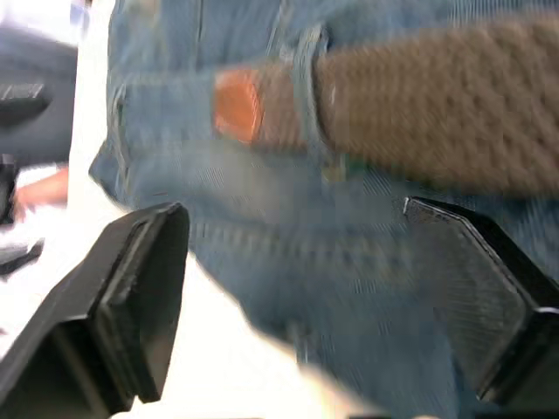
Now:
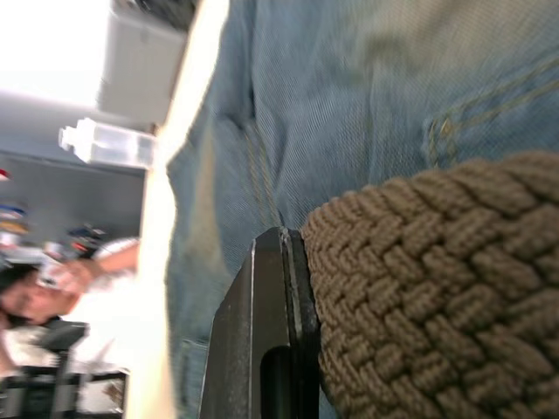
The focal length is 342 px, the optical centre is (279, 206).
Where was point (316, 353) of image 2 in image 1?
moved
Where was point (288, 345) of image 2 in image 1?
moved
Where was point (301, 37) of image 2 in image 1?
out of view
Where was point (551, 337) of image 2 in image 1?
on the gripper
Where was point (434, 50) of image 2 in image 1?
out of view
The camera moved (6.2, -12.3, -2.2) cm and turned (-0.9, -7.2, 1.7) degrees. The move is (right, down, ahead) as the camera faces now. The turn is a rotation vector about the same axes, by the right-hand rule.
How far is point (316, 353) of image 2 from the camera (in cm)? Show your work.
Same point in image 1: it moved, so can't triangulate
Depth ≈ 5.9 cm
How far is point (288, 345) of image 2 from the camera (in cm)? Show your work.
Same point in image 1: it moved, so can't triangulate
Depth ≈ 5.7 cm
